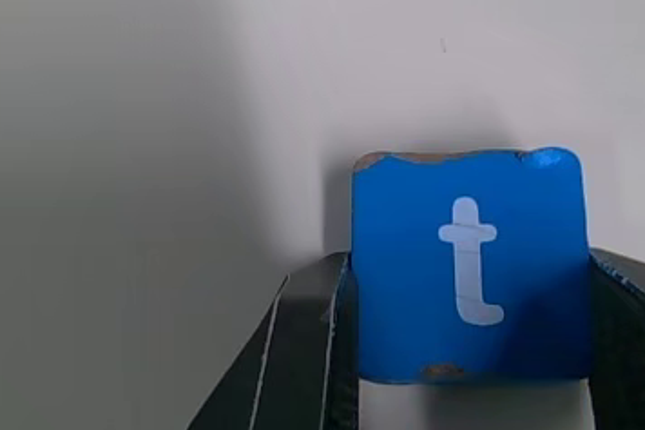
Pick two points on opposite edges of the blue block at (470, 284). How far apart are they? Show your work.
Actual size ≈ 3.0 cm
Edges: (467, 155), (473, 380)
Size in pixels = √((473 - 467)² + (380 - 155)²) = 225 px
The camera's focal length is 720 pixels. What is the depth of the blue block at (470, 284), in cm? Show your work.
Distance from the camera = focal length × actual size / size in pixels = 720 × 3.0 / 225 = 9.6 cm
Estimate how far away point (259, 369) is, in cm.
7.1
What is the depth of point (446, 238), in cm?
9.6
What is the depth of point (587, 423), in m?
0.102
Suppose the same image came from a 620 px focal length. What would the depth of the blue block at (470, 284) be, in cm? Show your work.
Distance from the camera = focal length × actual size / size in pixels = 620 × 3.0 / 225 = 8.3 cm
